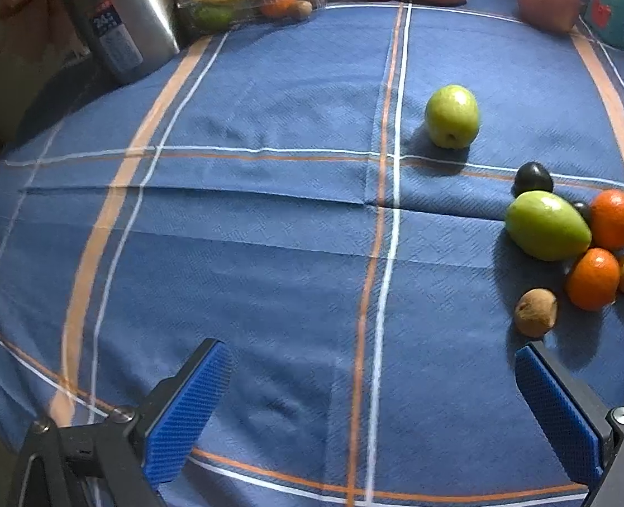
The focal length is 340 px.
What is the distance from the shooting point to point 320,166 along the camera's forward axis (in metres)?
0.231

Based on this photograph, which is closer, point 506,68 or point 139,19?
point 506,68

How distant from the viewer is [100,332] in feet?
0.712

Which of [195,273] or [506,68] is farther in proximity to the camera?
[506,68]

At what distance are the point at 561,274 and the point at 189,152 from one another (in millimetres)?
286

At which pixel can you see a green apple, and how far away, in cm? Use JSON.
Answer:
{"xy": [452, 115], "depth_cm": 19.1}

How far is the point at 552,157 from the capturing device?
199 millimetres

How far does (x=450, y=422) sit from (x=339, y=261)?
0.367 ft

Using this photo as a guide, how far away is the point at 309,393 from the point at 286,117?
201mm

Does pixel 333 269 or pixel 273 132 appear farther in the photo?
pixel 273 132

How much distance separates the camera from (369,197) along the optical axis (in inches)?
8.37

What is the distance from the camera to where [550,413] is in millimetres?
71

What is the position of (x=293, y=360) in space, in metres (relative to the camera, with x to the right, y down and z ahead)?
(-0.011, 0.059, 0.185)

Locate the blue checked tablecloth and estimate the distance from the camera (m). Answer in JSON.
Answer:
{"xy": [264, 238], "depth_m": 0.217}

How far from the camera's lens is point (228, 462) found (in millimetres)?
167

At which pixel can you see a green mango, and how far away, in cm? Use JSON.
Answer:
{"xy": [547, 224], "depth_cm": 15.3}

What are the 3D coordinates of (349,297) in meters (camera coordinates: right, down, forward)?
(0.021, 0.025, 0.193)

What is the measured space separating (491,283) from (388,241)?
0.066 meters

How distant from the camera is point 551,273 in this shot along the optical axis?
0.171m

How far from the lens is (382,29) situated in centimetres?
28.6
